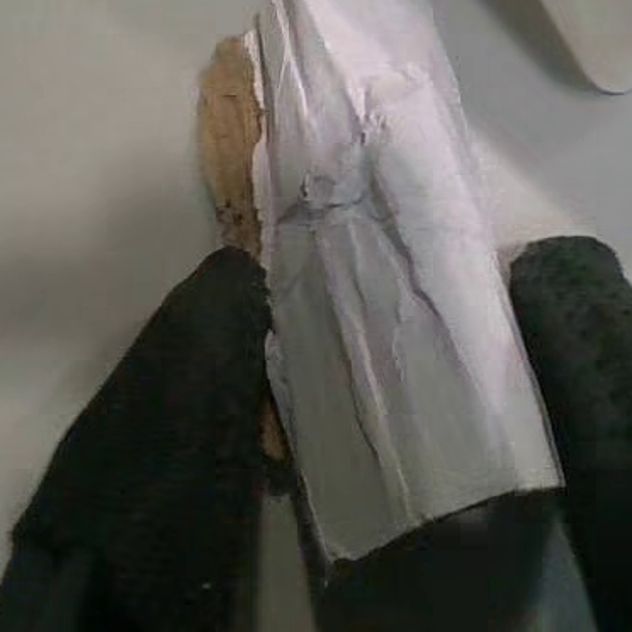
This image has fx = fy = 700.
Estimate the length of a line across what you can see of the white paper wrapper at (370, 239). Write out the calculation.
Real span ≈ 3.1 cm
Edges: (267, 267), (482, 210)
Apparent span = √((482 - 267)² + (267 - 210)²) = 222 px
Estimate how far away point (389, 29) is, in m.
0.106
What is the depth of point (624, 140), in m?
0.117
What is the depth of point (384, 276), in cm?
8.0
